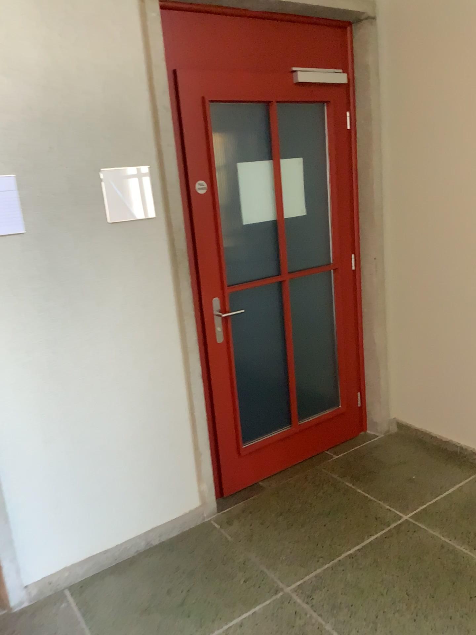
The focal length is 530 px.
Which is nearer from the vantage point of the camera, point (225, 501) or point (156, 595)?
point (156, 595)

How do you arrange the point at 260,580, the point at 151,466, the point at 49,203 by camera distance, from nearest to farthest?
the point at 49,203, the point at 260,580, the point at 151,466

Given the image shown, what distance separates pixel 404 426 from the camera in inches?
131

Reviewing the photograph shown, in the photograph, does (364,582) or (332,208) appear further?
(332,208)

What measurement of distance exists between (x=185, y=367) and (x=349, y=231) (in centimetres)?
129

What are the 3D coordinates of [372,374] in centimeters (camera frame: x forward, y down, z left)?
(331, 40, -84)

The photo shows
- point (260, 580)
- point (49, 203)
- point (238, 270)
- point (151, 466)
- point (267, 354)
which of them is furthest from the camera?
point (267, 354)

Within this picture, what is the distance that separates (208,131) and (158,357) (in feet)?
3.48

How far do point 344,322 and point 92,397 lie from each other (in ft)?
5.18

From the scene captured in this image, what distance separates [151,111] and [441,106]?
1468 mm

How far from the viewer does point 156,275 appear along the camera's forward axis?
234 cm

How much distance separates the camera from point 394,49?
111 inches

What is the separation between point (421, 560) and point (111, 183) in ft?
6.64

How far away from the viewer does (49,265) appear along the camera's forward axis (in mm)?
2074

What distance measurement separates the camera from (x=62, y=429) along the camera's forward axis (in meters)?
2.19

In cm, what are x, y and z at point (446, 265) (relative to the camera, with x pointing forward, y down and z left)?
(283, -24, -112)

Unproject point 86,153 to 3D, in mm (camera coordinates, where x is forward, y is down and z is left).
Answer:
(2096, -620, 594)

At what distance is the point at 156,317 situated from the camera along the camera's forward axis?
237 cm

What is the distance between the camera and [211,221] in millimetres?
2510

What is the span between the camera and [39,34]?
1.94 metres

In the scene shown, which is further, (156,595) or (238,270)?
(238,270)

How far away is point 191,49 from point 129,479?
1947 mm

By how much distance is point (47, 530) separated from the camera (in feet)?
7.28
